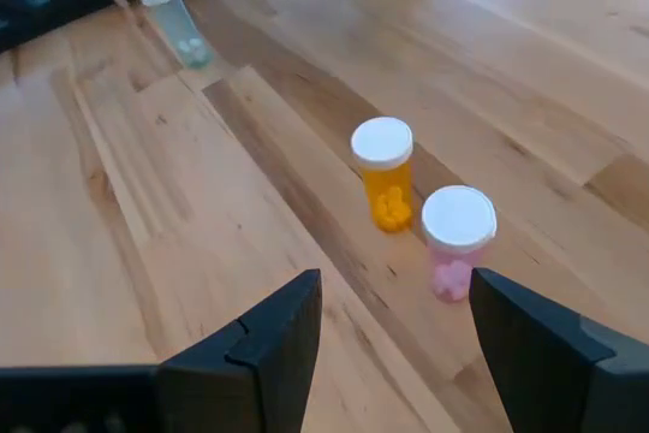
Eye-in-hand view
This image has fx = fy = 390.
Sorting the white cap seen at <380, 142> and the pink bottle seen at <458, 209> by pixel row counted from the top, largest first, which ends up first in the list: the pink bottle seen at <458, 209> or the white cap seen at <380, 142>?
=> the pink bottle
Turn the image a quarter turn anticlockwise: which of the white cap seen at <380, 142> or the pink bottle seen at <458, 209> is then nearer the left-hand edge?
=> the white cap
